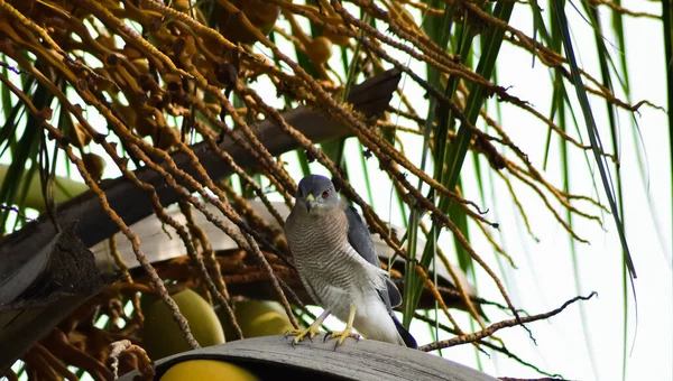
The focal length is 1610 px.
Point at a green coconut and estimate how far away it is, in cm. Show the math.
Position in the image: (168, 328)
Opposite edges: (140, 330), (218, 319)
Size in pixels = sqrt((218 - 140)^2 + (330 - 319)^2) = 79 px
Physical size: about 10.2 cm
Distance from the camera = focal length * physical size / size in pixels = 1610 * 10.2 / 79 = 207.9 cm
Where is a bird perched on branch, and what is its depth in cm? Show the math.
Position in the image: (341, 267)
Opposite edges: (301, 182), (381, 341)
Size in pixels = sqrt((381 - 301)^2 + (341 - 182)^2) = 178 px
Physical size: about 25.5 cm
Distance from the camera = focal length * physical size / size in pixels = 1610 * 25.5 / 178 = 230.6 cm
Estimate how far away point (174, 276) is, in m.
2.213
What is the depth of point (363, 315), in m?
2.291
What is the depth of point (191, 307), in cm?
210.9
